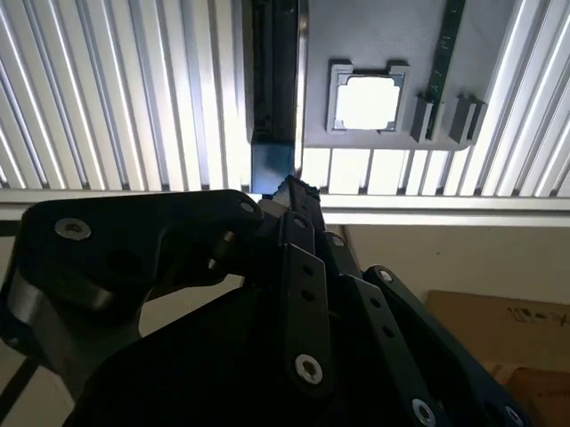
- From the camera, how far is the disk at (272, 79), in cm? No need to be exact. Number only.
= 15
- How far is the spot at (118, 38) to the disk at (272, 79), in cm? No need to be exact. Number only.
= 20
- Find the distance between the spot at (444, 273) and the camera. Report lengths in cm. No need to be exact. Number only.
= 149
